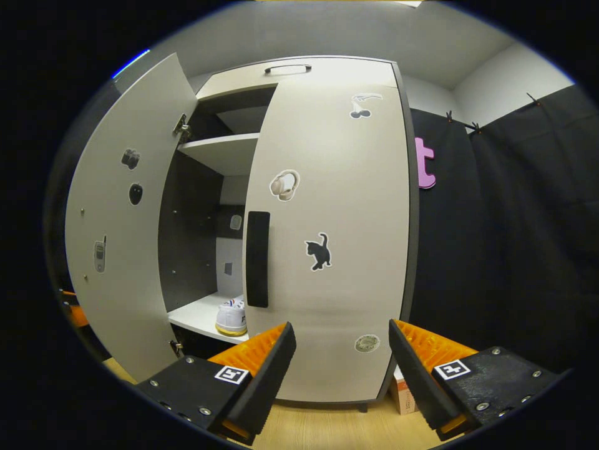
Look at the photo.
Prompt: how far the white shoe at (x=231, y=317) from the low shelf at (x=196, y=320)
A: 0.135 metres
B: 0.067 metres
Response: A

Prompt: Need depth of the white shoe at (x=231, y=317) from the camera.
A: 0.341 metres
B: 0.723 metres
Response: A

Prompt: How far back from the lens is the low shelf at (x=196, y=320)?
A: 0.764 metres
B: 0.189 metres
C: 0.380 metres
D: 1.536 metres
Response: C

Prompt: Is the spot at (x=236, y=359) farther from the camera than the spot at (x=372, y=319), or is it the other way around?
A: the spot at (x=236, y=359)
B: the spot at (x=372, y=319)
Response: B

Prompt: What's the camera's distance to the spot at (x=437, y=187)?
A: 0.355 metres
B: 0.711 metres
C: 0.502 metres
Response: B

